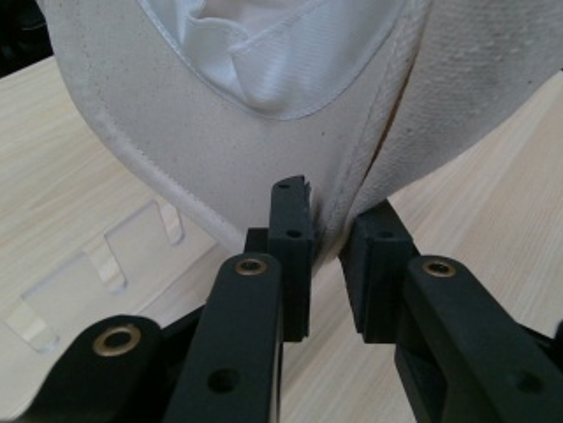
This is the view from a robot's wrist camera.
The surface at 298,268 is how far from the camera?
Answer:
About 81 mm.
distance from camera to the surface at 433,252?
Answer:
About 244 mm.
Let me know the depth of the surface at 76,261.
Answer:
About 171 mm.
